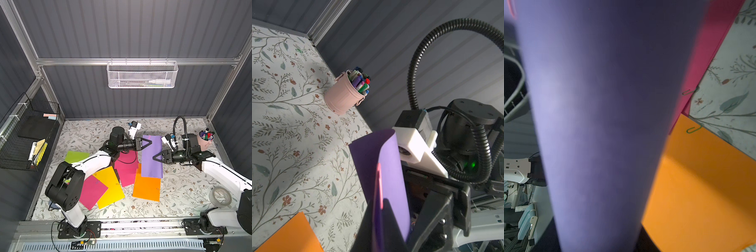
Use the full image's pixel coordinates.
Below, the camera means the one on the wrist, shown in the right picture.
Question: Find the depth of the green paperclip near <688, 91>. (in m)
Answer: About 0.259 m

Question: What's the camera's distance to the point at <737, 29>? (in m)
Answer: About 0.231 m

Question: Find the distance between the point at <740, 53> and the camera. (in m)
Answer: About 0.225 m

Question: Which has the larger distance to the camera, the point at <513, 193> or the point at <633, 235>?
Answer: The point at <513, 193>

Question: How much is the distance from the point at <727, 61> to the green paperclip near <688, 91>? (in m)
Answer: About 0.057 m

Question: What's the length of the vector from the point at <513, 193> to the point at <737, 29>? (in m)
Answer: About 1.586 m

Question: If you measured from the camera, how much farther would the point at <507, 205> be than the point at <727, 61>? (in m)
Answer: About 0.842 m

